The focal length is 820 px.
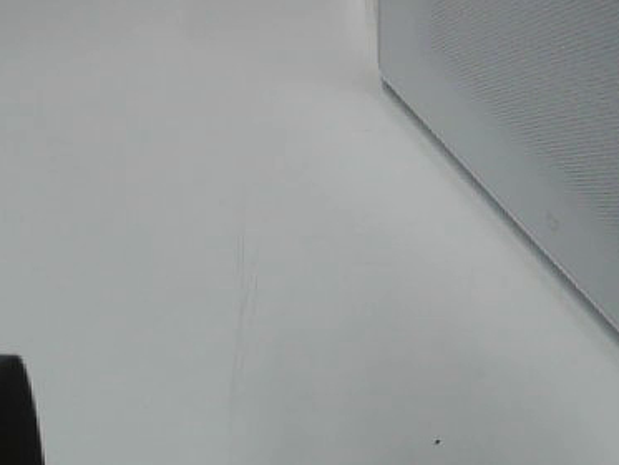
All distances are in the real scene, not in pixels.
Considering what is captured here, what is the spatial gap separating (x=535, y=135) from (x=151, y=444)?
0.790ft

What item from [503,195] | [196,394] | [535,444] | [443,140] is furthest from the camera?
[443,140]

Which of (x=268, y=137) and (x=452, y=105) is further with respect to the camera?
(x=268, y=137)

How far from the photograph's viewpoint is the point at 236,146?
527 mm

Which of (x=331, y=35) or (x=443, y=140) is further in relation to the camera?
(x=331, y=35)

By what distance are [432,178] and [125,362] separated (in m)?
0.21

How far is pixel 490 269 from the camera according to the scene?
1.476 feet

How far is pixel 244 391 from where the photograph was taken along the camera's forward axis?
1.368ft

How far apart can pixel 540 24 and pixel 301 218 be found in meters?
0.18

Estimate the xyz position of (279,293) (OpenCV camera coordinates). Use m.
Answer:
(-0.016, 0.033, 0.452)

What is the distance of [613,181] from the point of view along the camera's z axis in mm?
363

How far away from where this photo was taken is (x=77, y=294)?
463 mm

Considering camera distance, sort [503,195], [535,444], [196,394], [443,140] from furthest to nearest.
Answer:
1. [443,140]
2. [503,195]
3. [196,394]
4. [535,444]

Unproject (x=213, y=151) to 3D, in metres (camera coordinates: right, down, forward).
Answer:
(-0.061, -0.051, 0.525)

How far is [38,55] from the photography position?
59.9 cm

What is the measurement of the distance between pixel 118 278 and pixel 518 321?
0.22 metres

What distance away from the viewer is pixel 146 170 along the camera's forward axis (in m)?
0.52

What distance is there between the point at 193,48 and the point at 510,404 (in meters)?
0.34

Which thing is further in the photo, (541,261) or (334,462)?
(541,261)

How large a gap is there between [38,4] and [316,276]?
1.122ft

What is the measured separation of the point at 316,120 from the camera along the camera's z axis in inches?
21.13

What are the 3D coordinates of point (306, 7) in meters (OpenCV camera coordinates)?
(-0.003, -0.170, 0.614)

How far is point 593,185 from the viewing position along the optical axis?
378 millimetres
